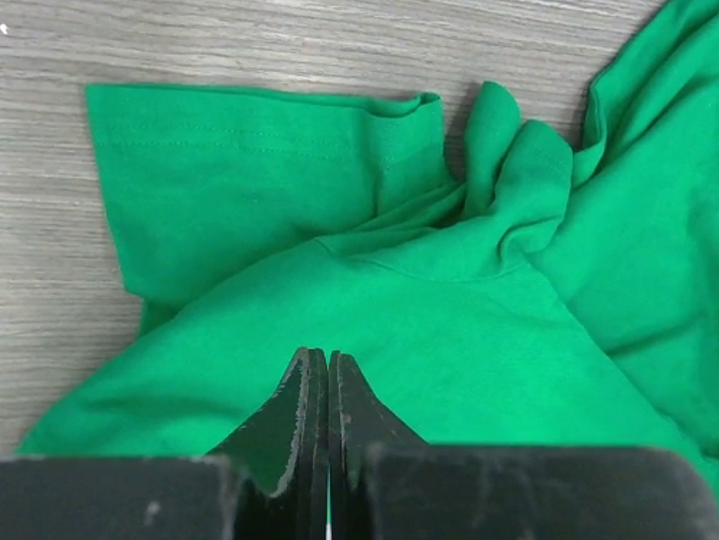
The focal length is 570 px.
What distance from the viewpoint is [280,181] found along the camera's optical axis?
24.6 centimetres

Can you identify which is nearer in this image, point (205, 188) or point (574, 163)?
point (205, 188)

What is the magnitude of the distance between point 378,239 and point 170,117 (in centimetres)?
10.0

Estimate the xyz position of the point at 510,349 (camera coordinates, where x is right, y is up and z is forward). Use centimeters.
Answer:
(7.3, -3.9, 27.6)

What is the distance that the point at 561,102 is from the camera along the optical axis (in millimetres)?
290

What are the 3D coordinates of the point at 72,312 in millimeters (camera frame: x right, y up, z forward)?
(-121, -18, 231)

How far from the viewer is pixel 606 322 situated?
31.7 cm

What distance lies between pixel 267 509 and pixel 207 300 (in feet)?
0.603

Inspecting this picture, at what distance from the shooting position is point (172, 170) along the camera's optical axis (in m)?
0.232

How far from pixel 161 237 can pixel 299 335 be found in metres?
0.071

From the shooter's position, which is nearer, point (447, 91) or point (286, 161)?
point (286, 161)

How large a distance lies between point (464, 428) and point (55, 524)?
268mm

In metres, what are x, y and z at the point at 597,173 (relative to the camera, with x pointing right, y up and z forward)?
(0.118, 0.048, 0.284)

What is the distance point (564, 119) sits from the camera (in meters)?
0.292

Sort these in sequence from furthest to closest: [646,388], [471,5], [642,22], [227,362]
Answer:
1. [646,388]
2. [642,22]
3. [471,5]
4. [227,362]

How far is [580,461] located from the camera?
3.4cm

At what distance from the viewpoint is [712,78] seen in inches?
11.86

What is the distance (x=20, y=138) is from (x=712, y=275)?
360 mm

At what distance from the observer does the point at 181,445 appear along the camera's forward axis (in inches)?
8.12

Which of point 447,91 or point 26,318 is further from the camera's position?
point 447,91

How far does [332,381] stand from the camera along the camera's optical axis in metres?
0.115

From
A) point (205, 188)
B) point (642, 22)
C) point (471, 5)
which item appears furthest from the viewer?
point (642, 22)

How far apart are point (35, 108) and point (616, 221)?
0.870 ft
